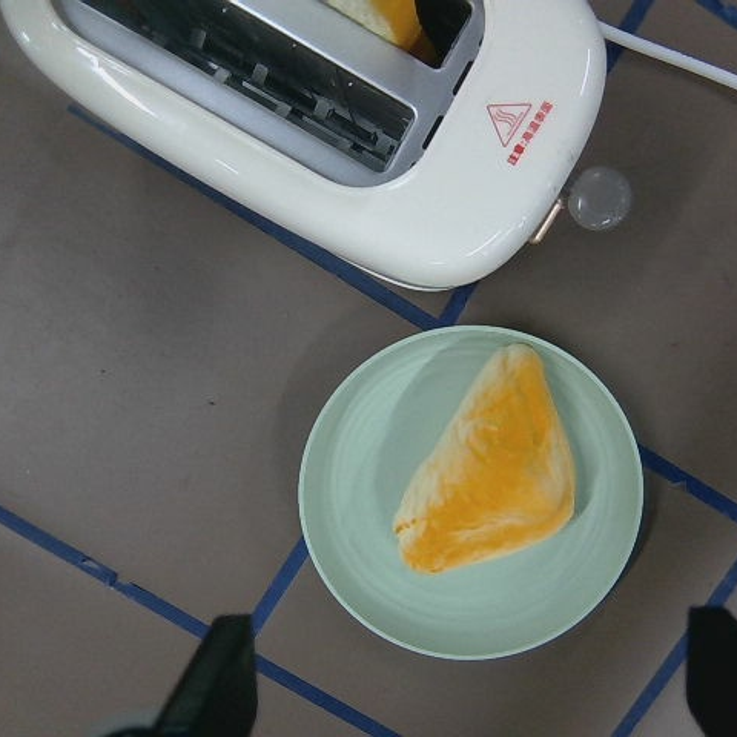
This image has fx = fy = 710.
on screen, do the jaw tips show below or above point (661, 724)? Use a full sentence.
In the frame, the jaw tips are above point (661, 724).
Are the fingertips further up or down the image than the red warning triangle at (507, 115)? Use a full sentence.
The fingertips are further down in the image.
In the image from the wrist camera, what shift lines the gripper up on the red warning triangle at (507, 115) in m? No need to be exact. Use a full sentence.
The in-plane displacement between the gripper axis and the red warning triangle at (507, 115) amounts to 0.02 m right and 0.14 m up.
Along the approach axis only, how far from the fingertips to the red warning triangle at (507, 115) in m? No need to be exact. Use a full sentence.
For the fingertips to be even with the red warning triangle at (507, 115), the arm must advance 0.11 m.
